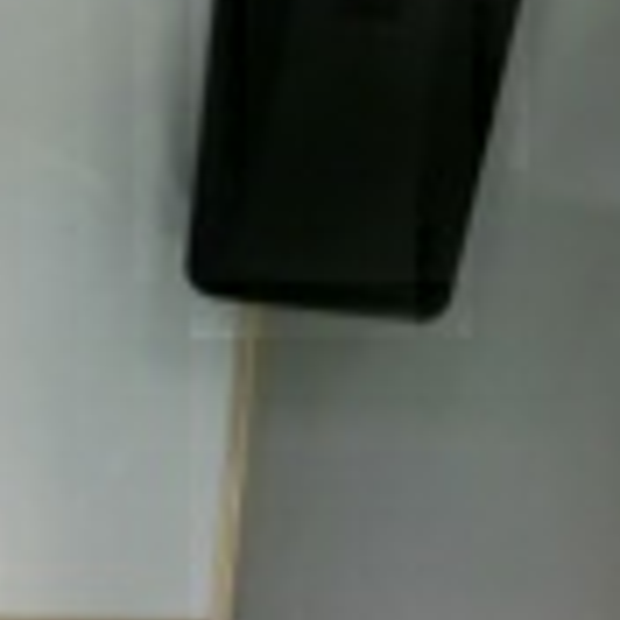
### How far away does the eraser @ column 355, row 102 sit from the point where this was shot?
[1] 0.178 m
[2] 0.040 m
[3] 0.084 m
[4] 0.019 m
1

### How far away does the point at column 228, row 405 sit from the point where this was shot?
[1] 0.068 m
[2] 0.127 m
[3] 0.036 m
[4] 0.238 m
4

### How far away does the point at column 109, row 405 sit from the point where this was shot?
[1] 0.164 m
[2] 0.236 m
2

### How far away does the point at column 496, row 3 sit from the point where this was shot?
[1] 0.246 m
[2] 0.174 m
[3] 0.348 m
2

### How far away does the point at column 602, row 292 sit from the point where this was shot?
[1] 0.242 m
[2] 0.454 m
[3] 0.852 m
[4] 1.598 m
1

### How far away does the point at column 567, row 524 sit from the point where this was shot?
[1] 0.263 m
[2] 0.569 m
1

